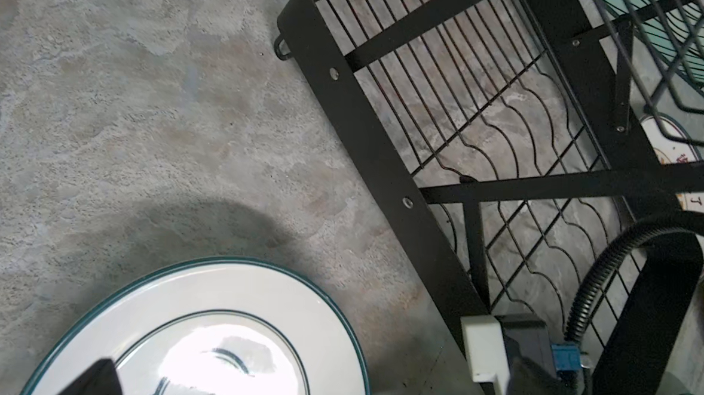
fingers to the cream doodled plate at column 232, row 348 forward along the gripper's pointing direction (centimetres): 10.4
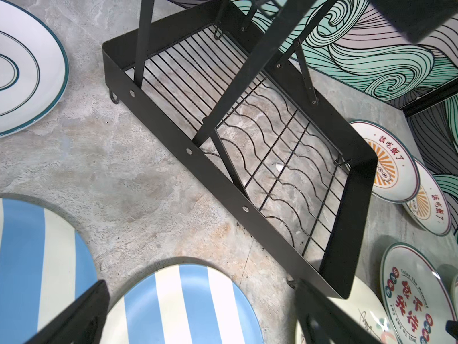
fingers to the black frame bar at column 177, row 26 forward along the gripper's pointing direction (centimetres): 34.6
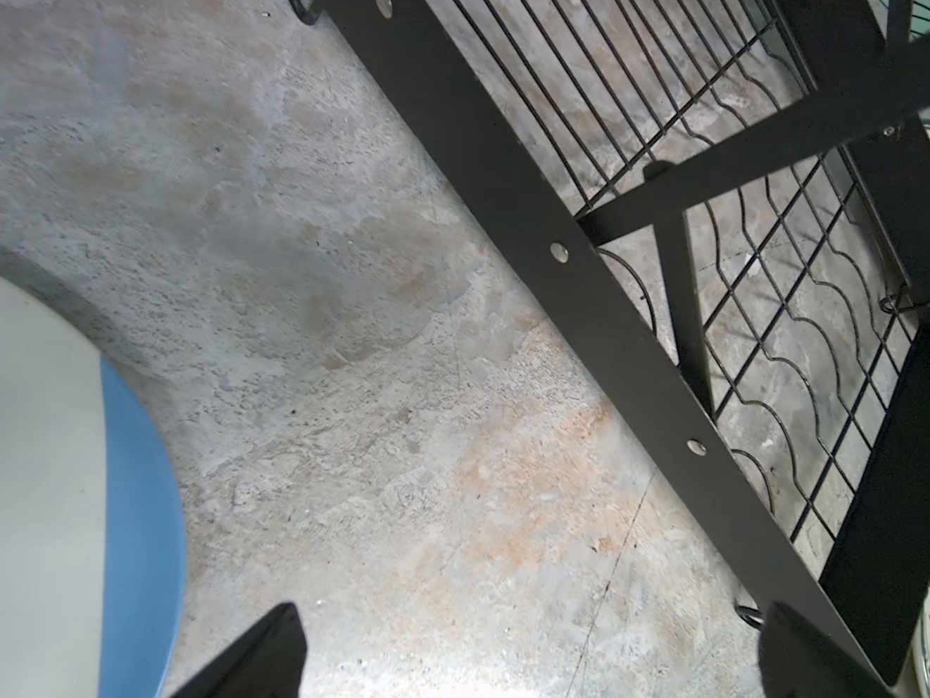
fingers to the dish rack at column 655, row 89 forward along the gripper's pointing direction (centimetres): 25.5
